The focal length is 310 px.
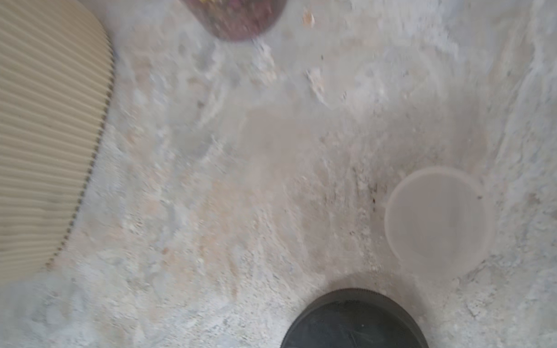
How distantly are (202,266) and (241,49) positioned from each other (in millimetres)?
135

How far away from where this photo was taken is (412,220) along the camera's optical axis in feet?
0.530

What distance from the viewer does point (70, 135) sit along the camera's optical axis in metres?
0.225

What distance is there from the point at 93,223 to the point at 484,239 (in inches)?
9.98

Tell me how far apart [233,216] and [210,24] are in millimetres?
111

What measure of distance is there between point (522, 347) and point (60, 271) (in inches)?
11.73

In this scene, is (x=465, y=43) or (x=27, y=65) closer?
(x=465, y=43)

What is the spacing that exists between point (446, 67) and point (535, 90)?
49 mm

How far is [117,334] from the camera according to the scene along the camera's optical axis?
0.216 m

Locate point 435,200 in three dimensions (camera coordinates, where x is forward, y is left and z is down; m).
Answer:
(0.157, -0.087, 0.014)

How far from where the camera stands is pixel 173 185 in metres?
0.220

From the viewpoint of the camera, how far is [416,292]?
0.512 ft

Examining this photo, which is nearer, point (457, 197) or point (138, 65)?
point (457, 197)

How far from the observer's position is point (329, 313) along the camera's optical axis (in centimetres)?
15.2

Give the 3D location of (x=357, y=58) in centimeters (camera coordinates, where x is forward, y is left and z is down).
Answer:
(19.0, -5.0, -6.5)

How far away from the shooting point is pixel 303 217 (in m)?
0.186

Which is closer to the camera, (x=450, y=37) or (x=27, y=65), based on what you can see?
(x=450, y=37)

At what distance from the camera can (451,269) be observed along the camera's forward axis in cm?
15.2

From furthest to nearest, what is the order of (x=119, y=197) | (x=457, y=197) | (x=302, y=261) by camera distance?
1. (x=119, y=197)
2. (x=302, y=261)
3. (x=457, y=197)

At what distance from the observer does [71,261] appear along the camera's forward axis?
9.37 inches

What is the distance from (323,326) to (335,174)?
0.264 ft

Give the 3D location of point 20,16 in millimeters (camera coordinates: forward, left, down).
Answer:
(195, 133, -76)

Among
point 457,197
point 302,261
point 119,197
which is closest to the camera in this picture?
point 457,197
